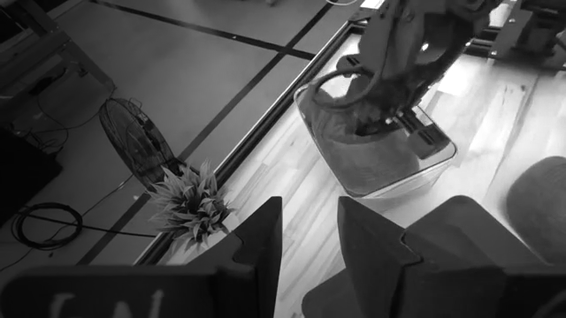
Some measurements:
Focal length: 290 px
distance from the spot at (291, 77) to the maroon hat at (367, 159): 1.734m
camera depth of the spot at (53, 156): 2.090m
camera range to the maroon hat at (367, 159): 0.395m
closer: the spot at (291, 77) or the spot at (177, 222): the spot at (177, 222)
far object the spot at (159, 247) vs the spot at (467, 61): the spot at (467, 61)
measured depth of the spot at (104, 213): 1.716m
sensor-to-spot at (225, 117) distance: 1.958m
